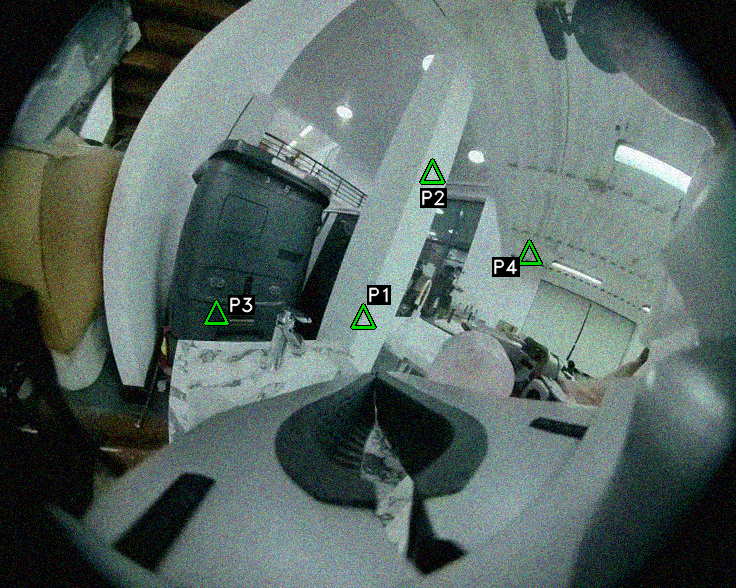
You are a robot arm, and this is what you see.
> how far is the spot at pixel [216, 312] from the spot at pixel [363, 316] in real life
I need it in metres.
0.572
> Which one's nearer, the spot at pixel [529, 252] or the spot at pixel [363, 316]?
spot at pixel [363, 316]
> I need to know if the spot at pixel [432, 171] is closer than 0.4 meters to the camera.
no
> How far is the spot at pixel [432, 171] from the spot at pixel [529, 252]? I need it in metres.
5.024
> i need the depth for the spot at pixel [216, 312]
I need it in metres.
0.531
